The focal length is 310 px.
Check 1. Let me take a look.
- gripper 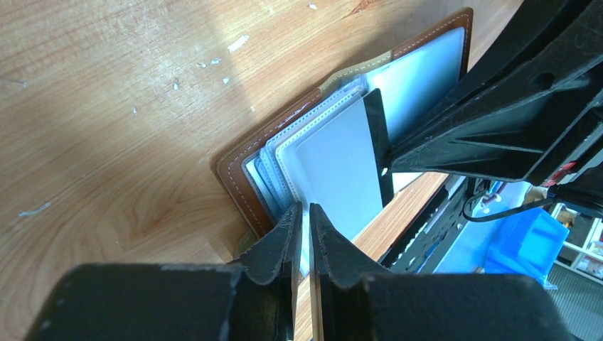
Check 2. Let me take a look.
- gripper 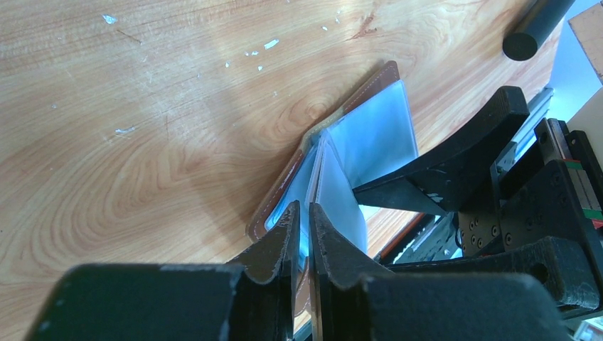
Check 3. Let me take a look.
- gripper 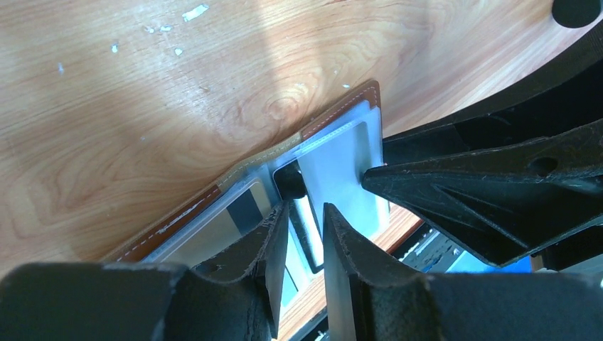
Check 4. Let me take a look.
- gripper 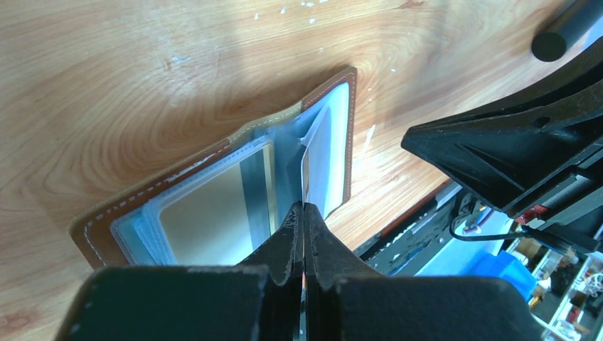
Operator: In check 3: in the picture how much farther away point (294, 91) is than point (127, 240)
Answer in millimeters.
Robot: 21mm
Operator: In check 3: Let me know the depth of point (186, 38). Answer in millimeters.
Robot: 99mm
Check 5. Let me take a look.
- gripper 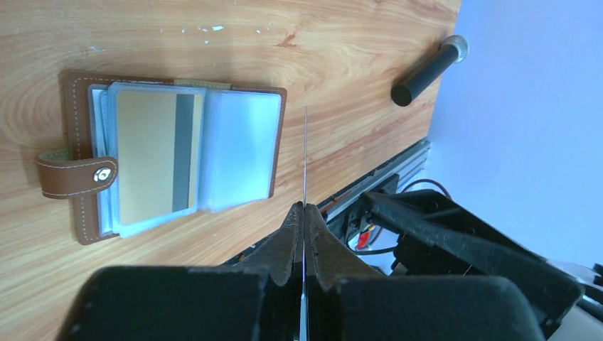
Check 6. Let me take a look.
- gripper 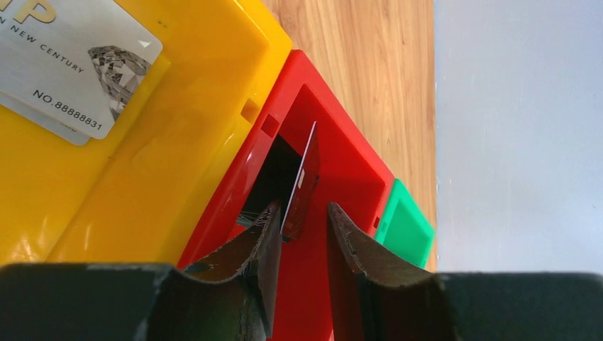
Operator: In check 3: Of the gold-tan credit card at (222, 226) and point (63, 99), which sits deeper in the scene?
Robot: the gold-tan credit card at (222, 226)
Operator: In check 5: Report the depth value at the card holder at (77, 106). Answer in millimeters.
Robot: 161mm
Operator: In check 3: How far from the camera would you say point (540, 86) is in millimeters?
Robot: 129mm
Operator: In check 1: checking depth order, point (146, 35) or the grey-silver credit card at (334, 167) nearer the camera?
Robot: point (146, 35)
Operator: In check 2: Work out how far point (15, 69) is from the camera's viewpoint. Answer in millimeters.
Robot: 96mm
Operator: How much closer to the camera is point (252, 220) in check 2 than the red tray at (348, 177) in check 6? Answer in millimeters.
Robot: 29mm
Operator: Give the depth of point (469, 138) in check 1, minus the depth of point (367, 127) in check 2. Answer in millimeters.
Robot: -51mm
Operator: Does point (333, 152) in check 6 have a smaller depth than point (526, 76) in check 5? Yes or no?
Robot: yes
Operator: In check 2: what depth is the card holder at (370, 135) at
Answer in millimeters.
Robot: 215mm
